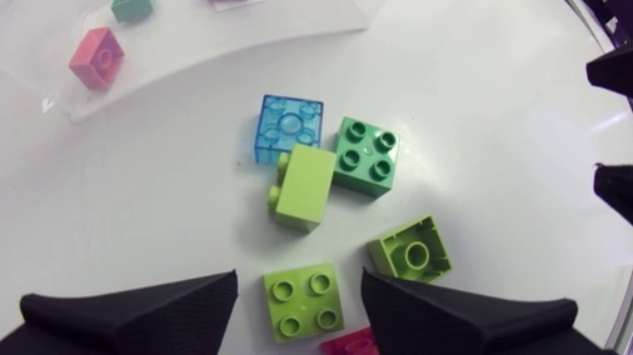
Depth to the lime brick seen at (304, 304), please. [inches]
4.6 in
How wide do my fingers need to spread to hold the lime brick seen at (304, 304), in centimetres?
3.2 cm
